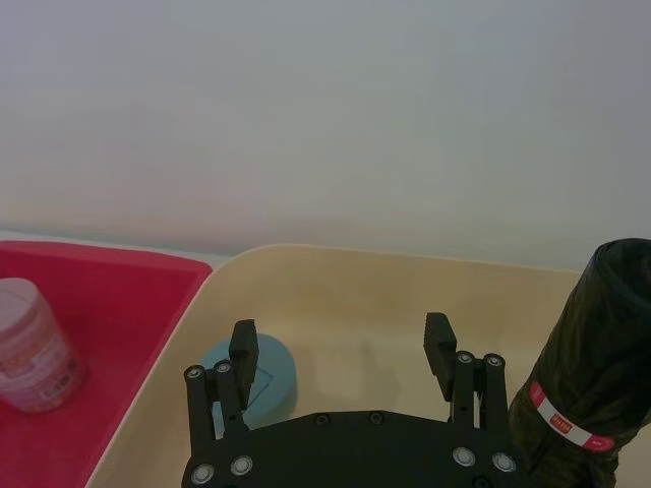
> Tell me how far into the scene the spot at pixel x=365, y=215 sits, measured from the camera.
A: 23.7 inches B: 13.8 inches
B: 13.8 inches
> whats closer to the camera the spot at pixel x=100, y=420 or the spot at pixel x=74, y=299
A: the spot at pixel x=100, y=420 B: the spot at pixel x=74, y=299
A: the spot at pixel x=100, y=420
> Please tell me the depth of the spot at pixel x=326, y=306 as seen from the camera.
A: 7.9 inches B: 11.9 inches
B: 11.9 inches
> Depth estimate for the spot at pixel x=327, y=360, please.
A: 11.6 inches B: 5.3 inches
A: 11.6 inches
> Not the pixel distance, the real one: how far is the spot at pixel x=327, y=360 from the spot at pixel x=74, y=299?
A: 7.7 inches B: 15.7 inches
A: 7.7 inches
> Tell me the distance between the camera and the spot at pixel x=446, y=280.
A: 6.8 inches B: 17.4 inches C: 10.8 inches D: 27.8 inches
C: 10.8 inches
